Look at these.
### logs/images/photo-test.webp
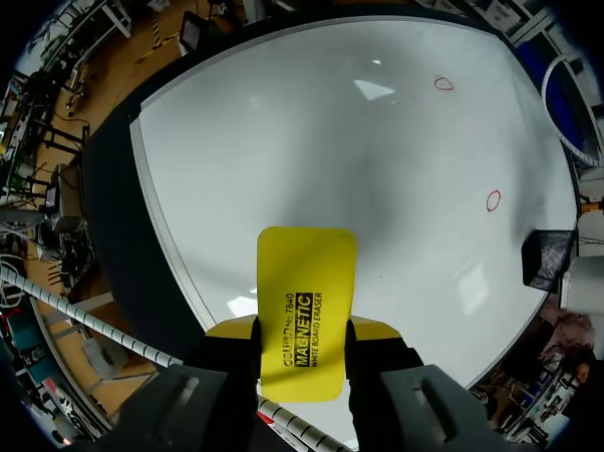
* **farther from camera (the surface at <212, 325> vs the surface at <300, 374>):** the surface at <212, 325>
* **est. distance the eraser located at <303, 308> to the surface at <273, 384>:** 48 mm
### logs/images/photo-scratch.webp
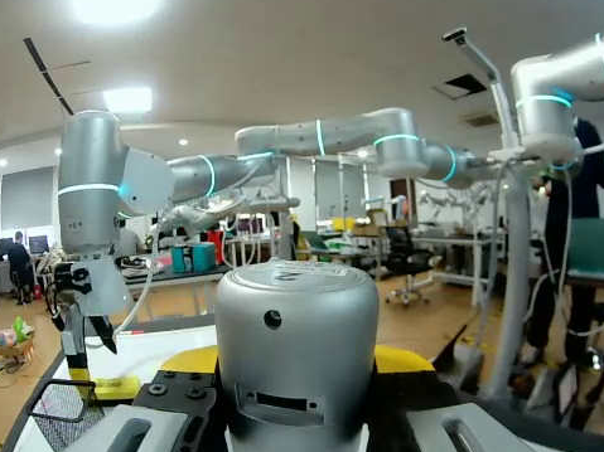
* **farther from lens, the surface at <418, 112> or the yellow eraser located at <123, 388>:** the surface at <418, 112>
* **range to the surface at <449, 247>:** 3350 mm
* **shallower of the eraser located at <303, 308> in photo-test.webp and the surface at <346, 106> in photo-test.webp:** the eraser located at <303, 308> in photo-test.webp
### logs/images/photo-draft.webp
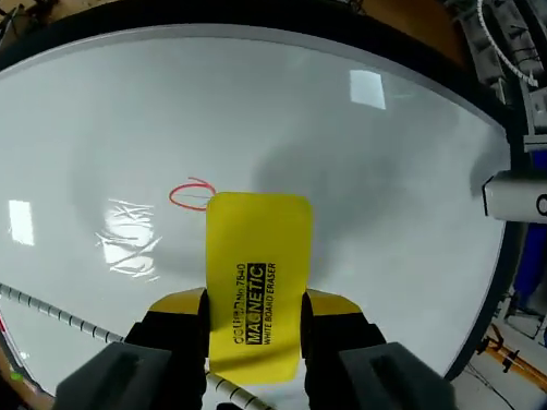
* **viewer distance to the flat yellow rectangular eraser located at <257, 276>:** 92 mm
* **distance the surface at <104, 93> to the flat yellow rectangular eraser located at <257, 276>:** 194 mm
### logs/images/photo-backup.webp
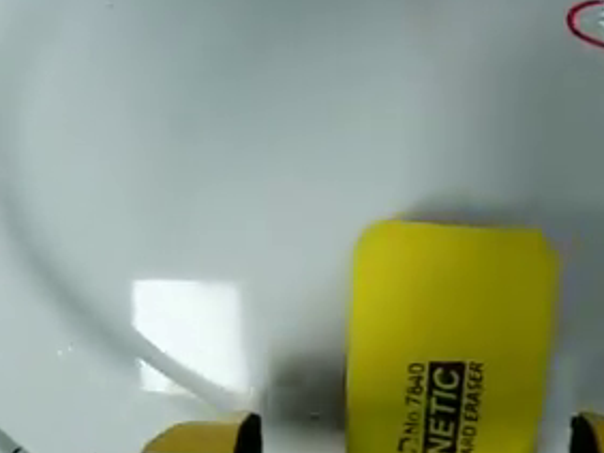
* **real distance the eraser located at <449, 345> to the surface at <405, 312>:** 13 mm
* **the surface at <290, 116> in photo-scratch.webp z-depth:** 3777 mm
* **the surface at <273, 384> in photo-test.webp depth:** 88 mm
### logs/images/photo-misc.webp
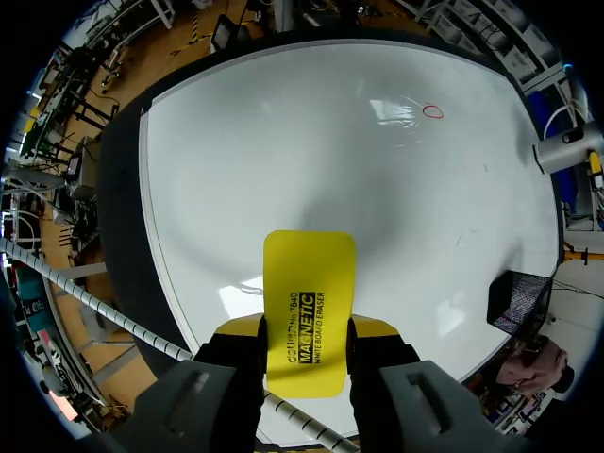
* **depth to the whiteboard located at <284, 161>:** 182 mm
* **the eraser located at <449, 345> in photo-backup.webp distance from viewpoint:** 98 mm
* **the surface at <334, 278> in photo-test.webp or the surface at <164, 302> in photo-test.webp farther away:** the surface at <164, 302> in photo-test.webp
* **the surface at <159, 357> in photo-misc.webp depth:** 179 mm
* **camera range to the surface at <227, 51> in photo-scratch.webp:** 2044 mm
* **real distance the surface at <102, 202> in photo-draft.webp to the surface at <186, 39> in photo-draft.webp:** 157 mm
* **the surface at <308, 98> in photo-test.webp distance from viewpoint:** 181 mm
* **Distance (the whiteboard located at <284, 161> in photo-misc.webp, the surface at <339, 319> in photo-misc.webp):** 149 mm
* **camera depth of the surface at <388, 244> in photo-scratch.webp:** 3652 mm
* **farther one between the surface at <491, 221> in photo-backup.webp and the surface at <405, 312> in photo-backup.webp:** the surface at <491, 221> in photo-backup.webp
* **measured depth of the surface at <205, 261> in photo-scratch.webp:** 1550 mm
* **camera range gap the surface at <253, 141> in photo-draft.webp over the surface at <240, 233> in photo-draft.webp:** 79 mm
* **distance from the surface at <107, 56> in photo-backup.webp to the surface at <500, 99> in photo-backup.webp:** 134 mm
